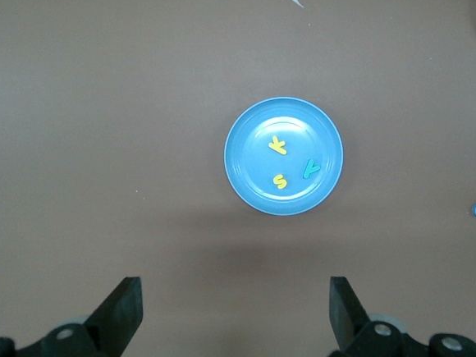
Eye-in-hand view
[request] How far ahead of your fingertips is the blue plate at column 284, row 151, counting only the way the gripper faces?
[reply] 38.7 cm.
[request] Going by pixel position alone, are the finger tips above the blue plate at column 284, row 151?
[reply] No.
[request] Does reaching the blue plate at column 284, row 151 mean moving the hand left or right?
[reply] Right.
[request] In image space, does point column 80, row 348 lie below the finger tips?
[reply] Yes.
